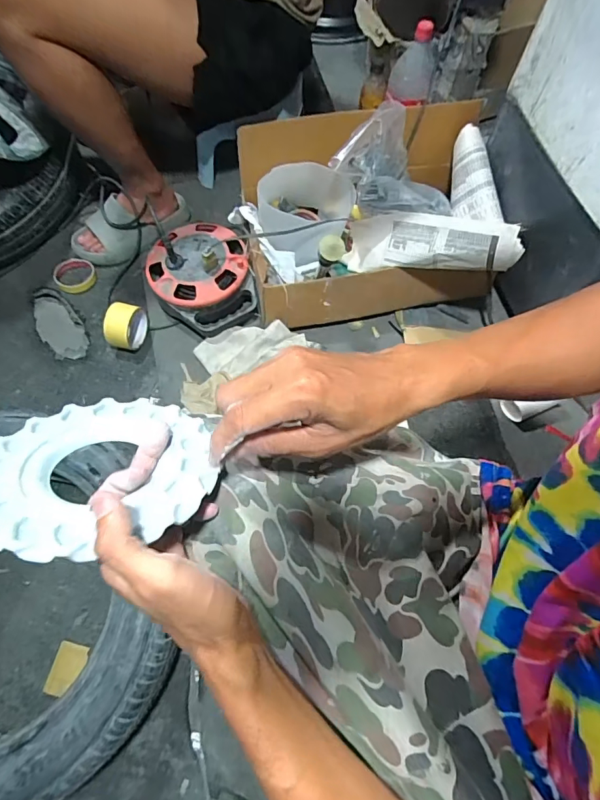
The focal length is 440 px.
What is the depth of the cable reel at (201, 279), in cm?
88.9
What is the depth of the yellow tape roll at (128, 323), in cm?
87.2
